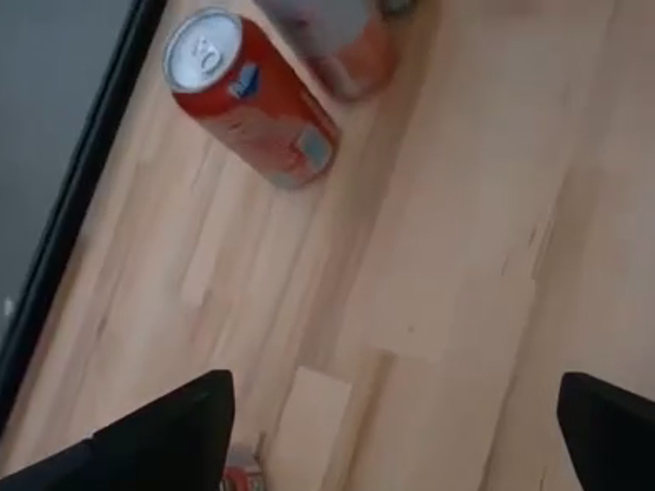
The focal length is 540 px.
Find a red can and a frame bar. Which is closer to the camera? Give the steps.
Red can: at (252, 97), depth ≈ 30.0 cm
Frame bar: at (67, 235), depth ≈ 46.8 cm
Compare the depths: 30.0 < 46.8
Answer: red can
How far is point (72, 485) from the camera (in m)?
0.061
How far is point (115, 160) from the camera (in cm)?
47.7
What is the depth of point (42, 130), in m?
1.817
